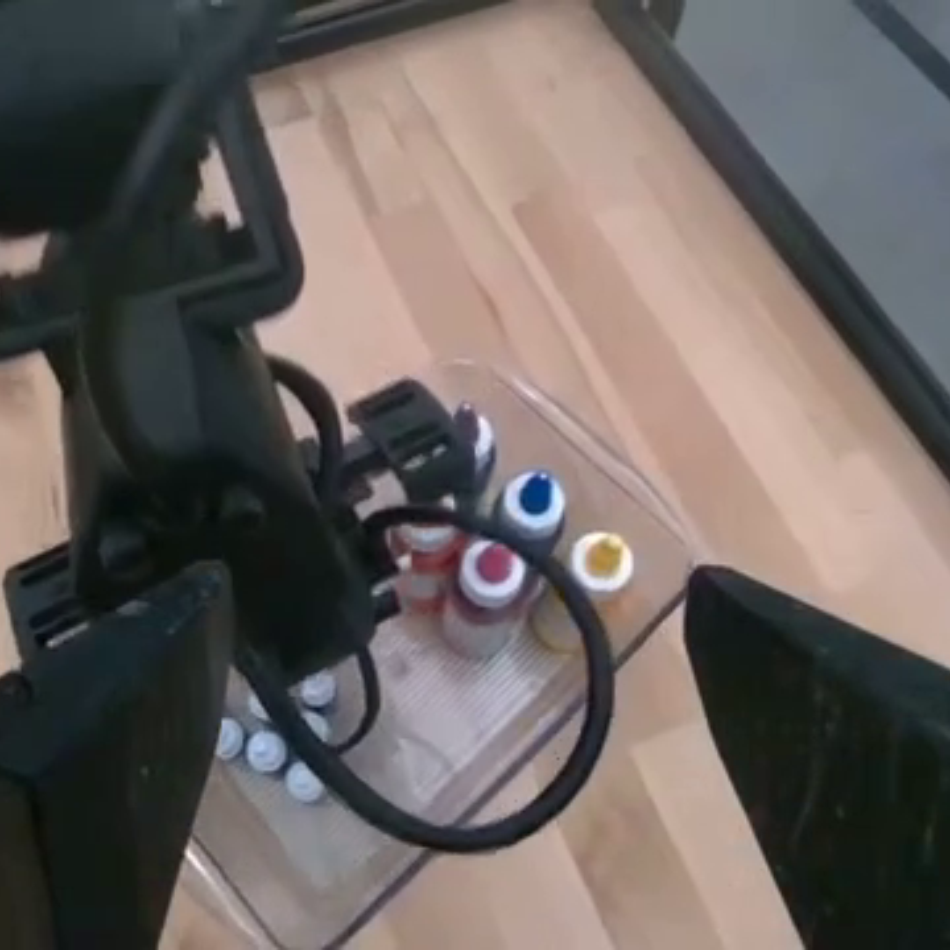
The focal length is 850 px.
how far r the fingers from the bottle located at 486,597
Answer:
about 10.8 inches
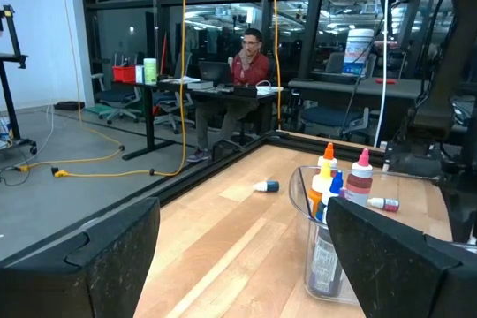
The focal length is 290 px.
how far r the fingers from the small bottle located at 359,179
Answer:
about 14.6 inches
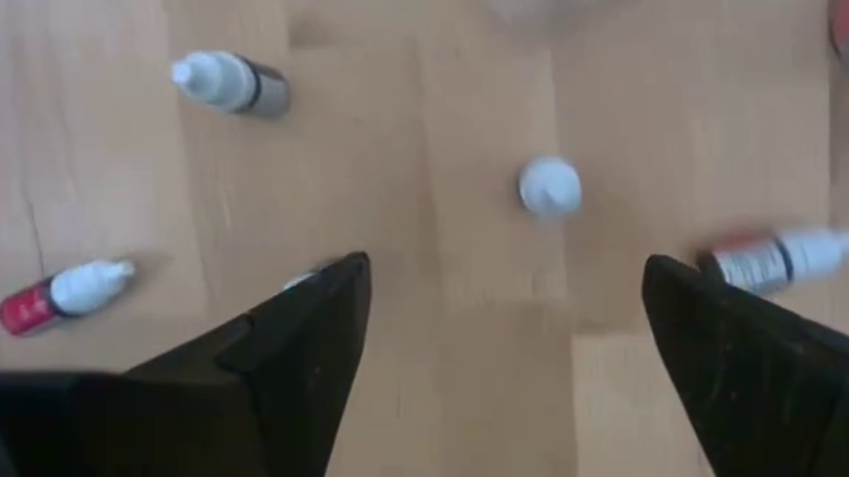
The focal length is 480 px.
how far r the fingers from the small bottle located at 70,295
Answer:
about 6.7 inches
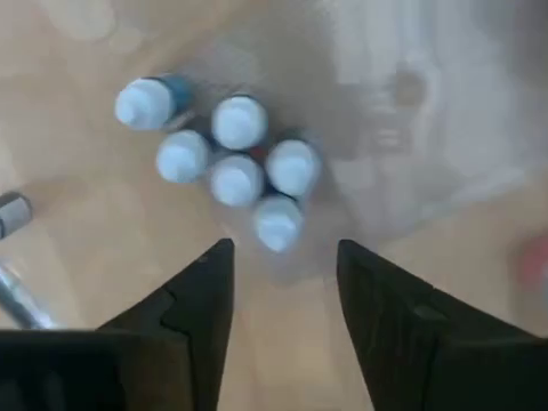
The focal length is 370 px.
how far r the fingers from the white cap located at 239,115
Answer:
about 2.0 inches
